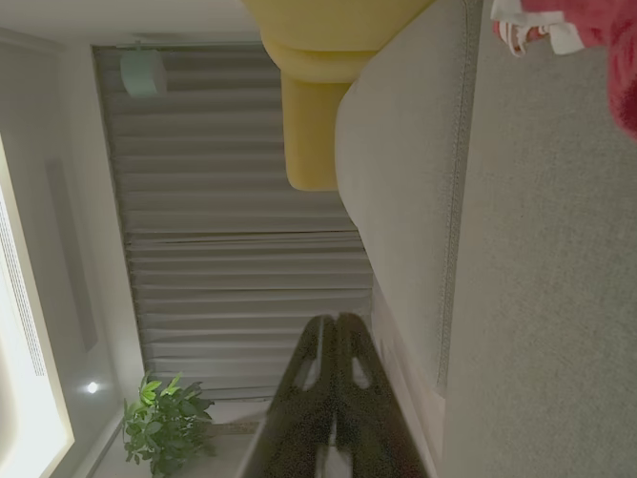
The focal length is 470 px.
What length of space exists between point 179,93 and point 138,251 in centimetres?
127.8

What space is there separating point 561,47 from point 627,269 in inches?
3.68

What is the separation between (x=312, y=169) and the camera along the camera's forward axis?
2.943 meters

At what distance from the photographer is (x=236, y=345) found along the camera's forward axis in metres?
4.098

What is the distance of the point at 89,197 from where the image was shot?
3696mm

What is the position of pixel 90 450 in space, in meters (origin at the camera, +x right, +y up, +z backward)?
(-1.824, -1.685, -3.611)

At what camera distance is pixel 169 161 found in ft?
12.091

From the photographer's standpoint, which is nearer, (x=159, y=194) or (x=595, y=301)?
(x=595, y=301)

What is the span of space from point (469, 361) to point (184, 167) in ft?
11.794

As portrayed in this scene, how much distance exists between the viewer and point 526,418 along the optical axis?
0.791 ft

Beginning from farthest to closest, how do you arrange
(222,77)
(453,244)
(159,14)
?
(222,77) > (159,14) > (453,244)

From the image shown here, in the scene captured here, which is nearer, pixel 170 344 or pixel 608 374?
pixel 608 374

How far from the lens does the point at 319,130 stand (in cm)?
282.7

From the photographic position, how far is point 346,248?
3.861 meters

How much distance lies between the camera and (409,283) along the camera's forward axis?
687 millimetres

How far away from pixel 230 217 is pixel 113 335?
1.466 meters

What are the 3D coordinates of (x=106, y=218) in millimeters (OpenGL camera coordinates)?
(-1653, 150, -3743)

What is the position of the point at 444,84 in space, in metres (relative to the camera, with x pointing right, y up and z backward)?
(0.147, 0.178, -0.563)

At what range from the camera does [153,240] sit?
3.848 meters

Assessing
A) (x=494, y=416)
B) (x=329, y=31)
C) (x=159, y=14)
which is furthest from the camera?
(x=159, y=14)

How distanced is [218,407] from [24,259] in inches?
80.93

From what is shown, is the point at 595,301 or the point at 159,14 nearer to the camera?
the point at 595,301

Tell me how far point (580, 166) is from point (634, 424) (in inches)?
4.29
